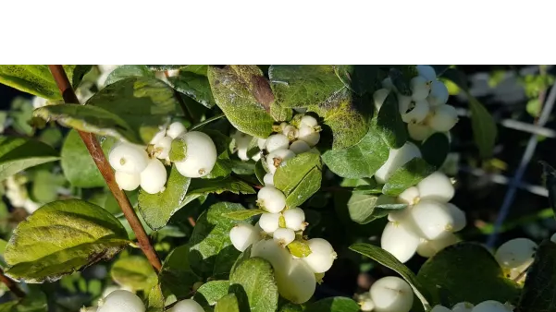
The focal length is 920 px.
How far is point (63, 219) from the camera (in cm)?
21.9
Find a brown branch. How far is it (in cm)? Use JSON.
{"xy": [106, 171], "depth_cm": 20.4}
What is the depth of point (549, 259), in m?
0.21
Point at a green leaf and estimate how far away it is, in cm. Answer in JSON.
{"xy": [63, 240], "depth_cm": 21.7}
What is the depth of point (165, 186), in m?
0.21
